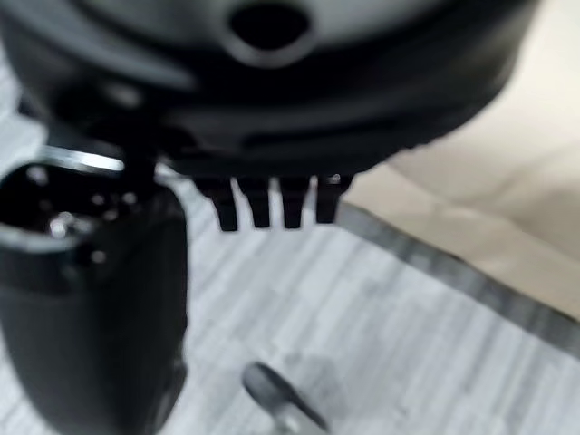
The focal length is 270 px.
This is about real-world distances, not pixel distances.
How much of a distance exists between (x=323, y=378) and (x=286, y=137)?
631 millimetres

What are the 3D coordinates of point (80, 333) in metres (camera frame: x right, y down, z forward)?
(-0.054, 0.028, 0.070)

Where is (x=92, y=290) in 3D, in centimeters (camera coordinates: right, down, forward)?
(-4.8, 1.5, 6.6)

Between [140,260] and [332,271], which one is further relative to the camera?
[332,271]

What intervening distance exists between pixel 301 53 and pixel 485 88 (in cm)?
4.0

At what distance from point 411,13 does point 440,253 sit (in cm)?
70.2

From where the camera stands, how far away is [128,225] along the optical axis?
0.230 feet

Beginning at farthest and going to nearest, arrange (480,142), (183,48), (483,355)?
(483,355)
(480,142)
(183,48)

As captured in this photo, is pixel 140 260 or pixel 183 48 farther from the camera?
pixel 140 260

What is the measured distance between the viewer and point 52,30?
3.8 cm

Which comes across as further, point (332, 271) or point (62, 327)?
point (332, 271)

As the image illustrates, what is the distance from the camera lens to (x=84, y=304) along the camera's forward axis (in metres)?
0.067

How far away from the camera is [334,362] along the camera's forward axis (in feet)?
1.941

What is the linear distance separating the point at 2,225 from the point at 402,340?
0.669m

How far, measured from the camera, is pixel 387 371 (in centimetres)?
58.1

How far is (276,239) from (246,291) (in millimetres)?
147

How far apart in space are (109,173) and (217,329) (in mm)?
637

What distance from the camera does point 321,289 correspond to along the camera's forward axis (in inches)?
25.31

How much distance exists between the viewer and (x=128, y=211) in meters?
0.071

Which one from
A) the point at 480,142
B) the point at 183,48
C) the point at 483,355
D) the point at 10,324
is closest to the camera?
the point at 183,48

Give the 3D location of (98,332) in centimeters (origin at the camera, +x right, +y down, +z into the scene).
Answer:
(-5.1, 2.8, 7.2)

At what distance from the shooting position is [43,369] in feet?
0.242

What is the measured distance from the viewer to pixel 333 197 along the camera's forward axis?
137 mm
